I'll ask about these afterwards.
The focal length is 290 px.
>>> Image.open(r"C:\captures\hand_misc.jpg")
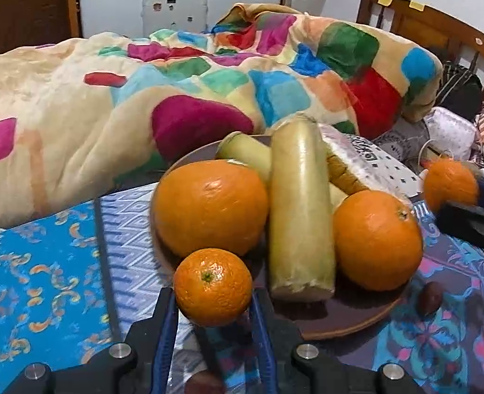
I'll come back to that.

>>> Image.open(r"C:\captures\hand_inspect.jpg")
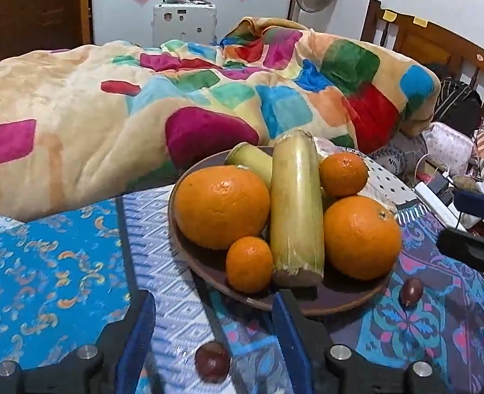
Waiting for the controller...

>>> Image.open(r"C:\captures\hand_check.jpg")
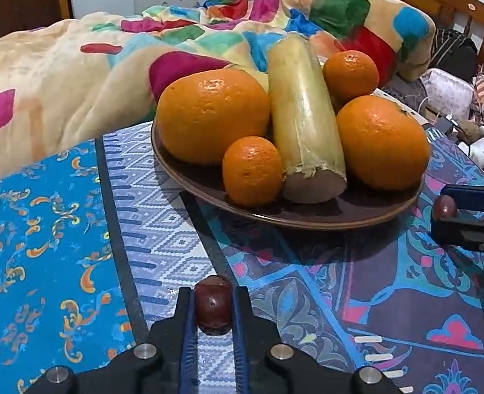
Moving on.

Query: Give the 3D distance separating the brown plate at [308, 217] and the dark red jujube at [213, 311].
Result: Roughly 63mm
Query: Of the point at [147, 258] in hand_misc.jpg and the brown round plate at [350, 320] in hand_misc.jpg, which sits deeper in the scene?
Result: The point at [147, 258] in hand_misc.jpg
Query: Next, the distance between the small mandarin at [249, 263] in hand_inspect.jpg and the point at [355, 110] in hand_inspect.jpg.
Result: Roughly 569mm
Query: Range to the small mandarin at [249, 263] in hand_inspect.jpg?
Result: Roughly 159mm
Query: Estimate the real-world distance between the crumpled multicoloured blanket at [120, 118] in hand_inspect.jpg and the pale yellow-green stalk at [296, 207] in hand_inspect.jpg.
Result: Roughly 368mm
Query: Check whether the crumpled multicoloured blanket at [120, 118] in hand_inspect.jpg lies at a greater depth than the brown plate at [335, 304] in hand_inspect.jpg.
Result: Yes
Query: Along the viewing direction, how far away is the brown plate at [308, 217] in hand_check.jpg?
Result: Roughly 138mm
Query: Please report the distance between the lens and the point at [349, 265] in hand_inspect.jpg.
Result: Roughly 174mm
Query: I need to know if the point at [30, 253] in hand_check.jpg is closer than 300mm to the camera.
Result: Yes
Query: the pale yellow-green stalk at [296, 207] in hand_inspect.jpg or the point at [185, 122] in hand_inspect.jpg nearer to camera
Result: The pale yellow-green stalk at [296, 207] in hand_inspect.jpg
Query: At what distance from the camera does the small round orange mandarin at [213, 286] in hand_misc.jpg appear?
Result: Roughly 104mm
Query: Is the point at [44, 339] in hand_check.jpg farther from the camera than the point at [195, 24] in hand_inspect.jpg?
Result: No
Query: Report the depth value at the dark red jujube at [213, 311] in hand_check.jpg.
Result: Roughly 111mm
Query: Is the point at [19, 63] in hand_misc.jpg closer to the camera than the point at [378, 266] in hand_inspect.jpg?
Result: No
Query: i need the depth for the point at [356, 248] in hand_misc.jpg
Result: Roughly 141mm
